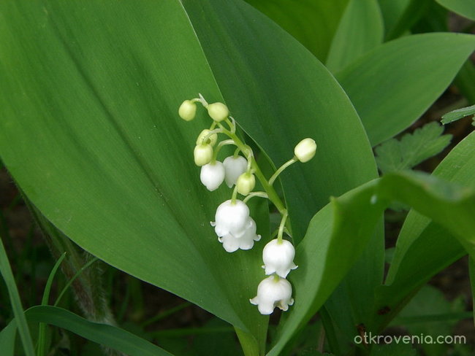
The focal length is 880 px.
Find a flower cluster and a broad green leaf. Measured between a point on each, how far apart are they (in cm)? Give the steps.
Flower cluster: at (235, 208), depth ~ 16.1 cm
Broad green leaf: at (411, 148), depth ~ 21.6 cm
Difference across the image ~ 4.5 cm
Depth difference = 21.6 - 16.1 = 5.5 cm
Total distance = sqrt(difference across the image**2 + depth difference**2) = sqrt(4.5**2 + 5.5**2) = 7.1 cm
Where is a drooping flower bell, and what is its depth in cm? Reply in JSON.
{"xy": [272, 295], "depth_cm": 16.3}
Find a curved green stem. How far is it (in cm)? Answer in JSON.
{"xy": [256, 171], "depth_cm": 16.2}
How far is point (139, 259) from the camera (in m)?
0.164
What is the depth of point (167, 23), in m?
0.171
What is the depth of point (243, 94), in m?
0.182
